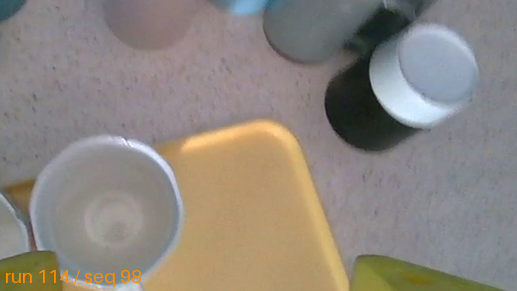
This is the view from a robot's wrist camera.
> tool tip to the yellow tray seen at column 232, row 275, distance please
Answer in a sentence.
The yellow tray seen at column 232, row 275 is 10.6 inches away.
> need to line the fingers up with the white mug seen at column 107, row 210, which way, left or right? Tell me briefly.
The white mug seen at column 107, row 210? left.
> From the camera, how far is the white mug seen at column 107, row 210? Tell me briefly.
Maybe 13.1 inches.
